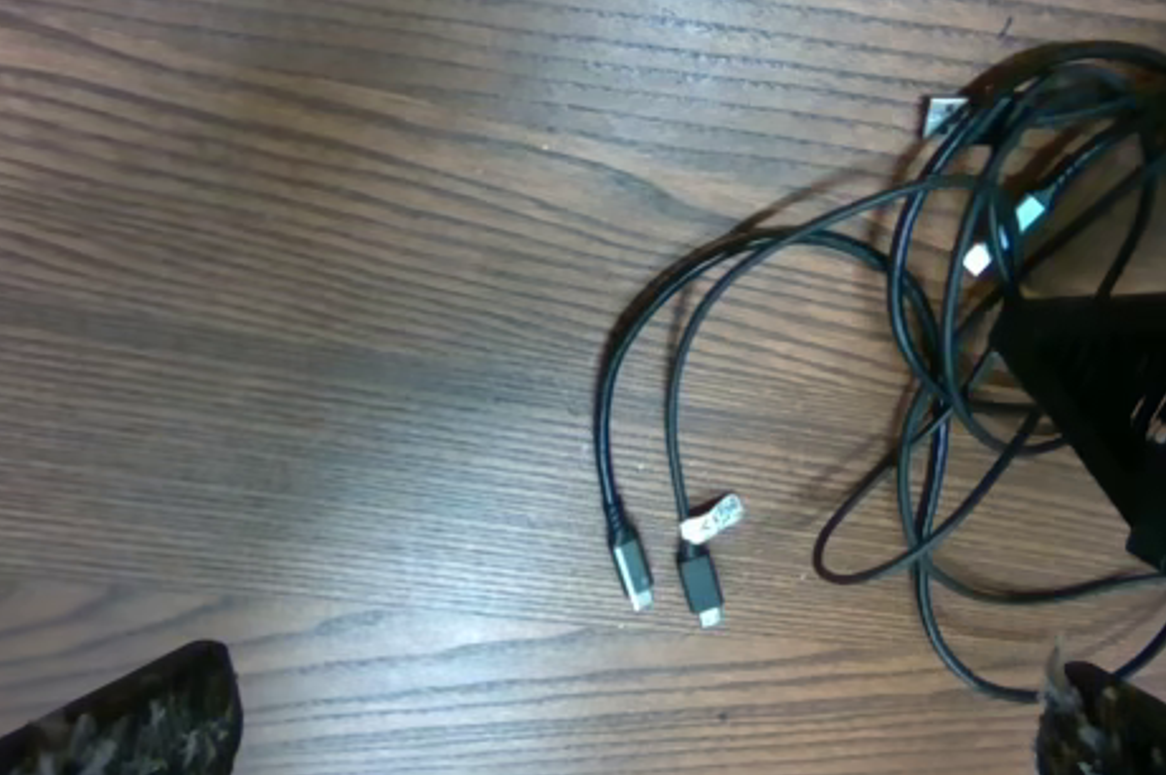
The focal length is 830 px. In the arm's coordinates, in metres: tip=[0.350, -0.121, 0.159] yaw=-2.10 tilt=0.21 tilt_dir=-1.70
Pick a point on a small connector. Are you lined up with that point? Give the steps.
Small connector: at (695, 568)
Spot straight below the gripper: (541, 315)
Gap right in the image ≈ 0.050 m
Gap up in the image ≈ -0.094 m
Image right, in the arm's axes = (cos(yaw), sin(yaw)) = (cos(-2.10), sin(-2.10)) = (-0.505, -0.863)
Image up, in the arm's axes = (-sin(yaw), cos(yaw)) = (0.863, -0.505)
Move = gap right × image right + gap up × image up = 0.050 × (-0.505, -0.863) + (-0.094) × (0.863, -0.505) = (-0.106, 0.004) m
Target = tip + move = (0.350, -0.121) + (-0.106, 0.004) = (0.244, -0.117) m
Length of the move = √((-0.106)² + 0.004²) = 0.106 m
Lined up (within 0.02 m)? 0.106 ≥ 0.02, so no
